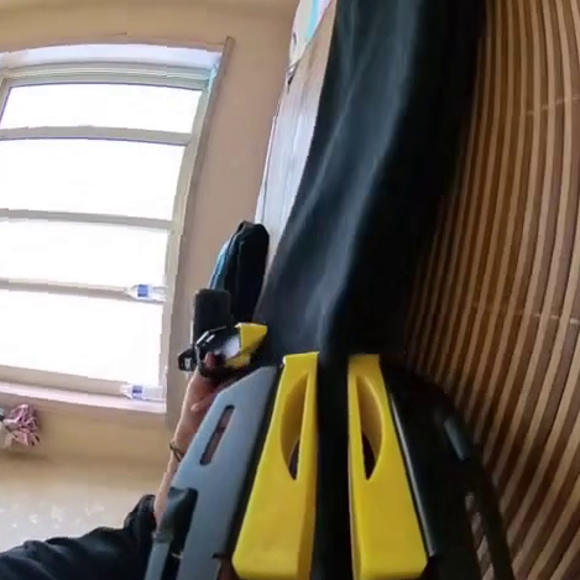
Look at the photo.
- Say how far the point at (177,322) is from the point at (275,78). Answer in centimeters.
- 135.5 cm
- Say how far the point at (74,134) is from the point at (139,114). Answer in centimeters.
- 39.5 cm
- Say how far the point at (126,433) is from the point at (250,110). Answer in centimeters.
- 180.7 cm
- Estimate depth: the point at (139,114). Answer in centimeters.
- 186.7 cm
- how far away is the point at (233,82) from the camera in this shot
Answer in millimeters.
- 1671 mm
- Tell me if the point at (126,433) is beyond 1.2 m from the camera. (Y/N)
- Y
